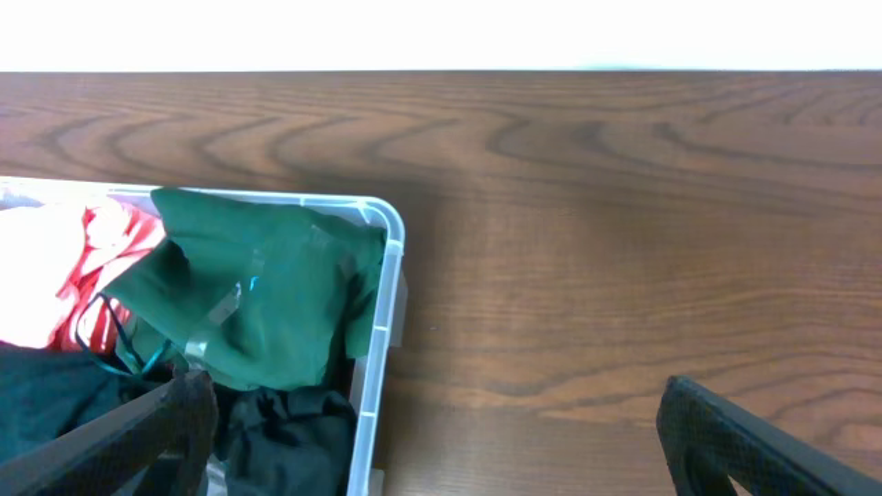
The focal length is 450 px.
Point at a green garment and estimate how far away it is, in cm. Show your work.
Position in the image: (252, 288)
Edge pixels: (121, 275), (372, 313)
Apparent size = sqrt((372 - 121)**2 + (313 - 275)**2) = 254 px
Actual size ~ 17.5 cm
Distance from the camera = focal length * actual size / apparent size = 450 * 17.5 / 254 = 31.0 cm
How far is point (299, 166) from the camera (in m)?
0.482
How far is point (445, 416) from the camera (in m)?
0.384
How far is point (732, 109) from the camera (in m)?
0.444
